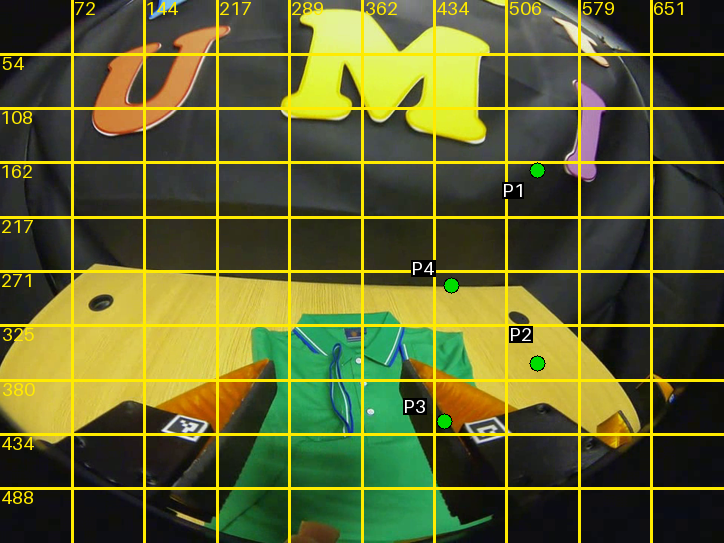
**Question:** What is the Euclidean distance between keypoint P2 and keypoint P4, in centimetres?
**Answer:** 28.1 cm.

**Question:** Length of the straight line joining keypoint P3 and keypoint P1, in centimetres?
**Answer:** 51.3 cm.

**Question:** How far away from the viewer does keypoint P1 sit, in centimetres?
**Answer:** 34.8 cm.

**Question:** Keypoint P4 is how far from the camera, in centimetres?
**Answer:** 53.3 cm.

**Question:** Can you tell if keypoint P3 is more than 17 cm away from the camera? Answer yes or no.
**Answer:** No.

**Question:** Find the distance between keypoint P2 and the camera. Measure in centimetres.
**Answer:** 32.5 cm.

